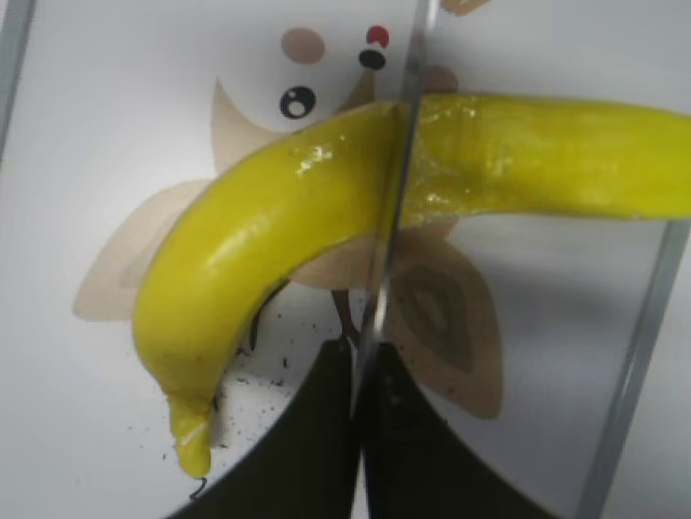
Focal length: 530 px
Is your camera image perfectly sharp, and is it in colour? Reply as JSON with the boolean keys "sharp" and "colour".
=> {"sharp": false, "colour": true}
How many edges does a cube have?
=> Twelve edges
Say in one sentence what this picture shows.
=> A thin blade-like edge is held over a yellow banana lying on a white surface printed with a cartoon animal.
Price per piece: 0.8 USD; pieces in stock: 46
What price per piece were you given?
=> The price per piece is 0.8 USD.
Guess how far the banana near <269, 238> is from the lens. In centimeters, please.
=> 12.9 centimeters
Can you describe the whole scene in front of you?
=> A curved, shiny yellow banana lies across a white board with a grey border line and a brown cartoon animal face printed on it. A thin, shiny blade-like tool reaches over the banana from a dark, blurry part at the bottom of the view. Small dark specks are scattered on the white surface near the banana's narrow end.
